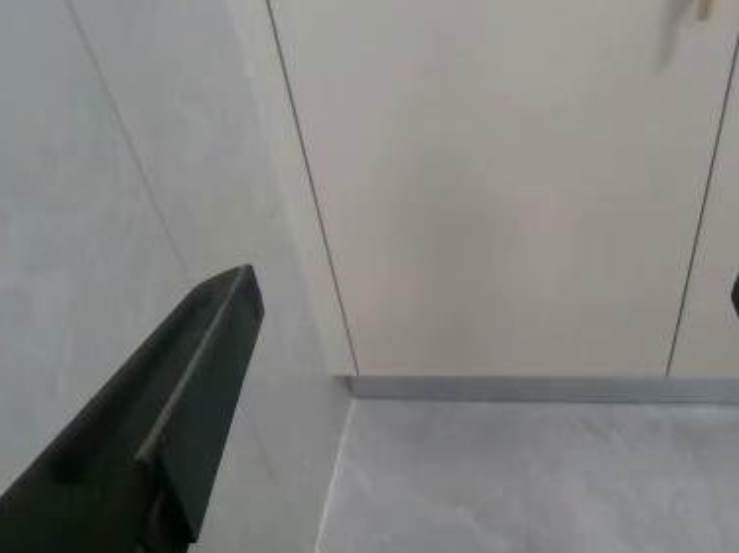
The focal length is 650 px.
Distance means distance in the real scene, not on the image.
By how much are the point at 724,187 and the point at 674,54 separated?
154 millimetres

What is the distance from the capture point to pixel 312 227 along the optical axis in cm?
72.9

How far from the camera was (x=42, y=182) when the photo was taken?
1.236 ft

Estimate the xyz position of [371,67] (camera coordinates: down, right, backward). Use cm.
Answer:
(-19.3, 0.3, -60.5)

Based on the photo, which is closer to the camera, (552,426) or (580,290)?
(580,290)

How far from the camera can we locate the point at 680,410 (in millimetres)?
848

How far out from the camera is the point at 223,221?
22.96 inches

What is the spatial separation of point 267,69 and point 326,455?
481 millimetres

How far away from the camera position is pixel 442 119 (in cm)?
62.1

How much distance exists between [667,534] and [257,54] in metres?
0.720

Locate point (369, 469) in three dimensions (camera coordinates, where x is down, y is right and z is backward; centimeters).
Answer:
(26.6, 0.0, -86.5)

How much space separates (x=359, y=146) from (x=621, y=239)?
0.972 ft

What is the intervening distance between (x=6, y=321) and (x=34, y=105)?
119mm

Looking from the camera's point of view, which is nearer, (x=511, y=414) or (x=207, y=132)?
(x=207, y=132)

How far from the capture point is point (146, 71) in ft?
1.566

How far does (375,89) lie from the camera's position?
2.019 feet

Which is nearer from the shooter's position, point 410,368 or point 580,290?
point 580,290

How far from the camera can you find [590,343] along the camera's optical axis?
0.766m

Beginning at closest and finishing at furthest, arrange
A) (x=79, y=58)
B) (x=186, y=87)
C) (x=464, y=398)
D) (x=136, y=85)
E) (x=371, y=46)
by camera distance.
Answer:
(x=79, y=58) → (x=136, y=85) → (x=186, y=87) → (x=371, y=46) → (x=464, y=398)

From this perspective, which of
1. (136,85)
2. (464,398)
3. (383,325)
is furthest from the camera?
(464,398)

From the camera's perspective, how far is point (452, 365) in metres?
0.828

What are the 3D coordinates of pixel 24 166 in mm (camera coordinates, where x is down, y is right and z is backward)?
(-58, -181, -363)

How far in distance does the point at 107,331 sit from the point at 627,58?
47.6cm
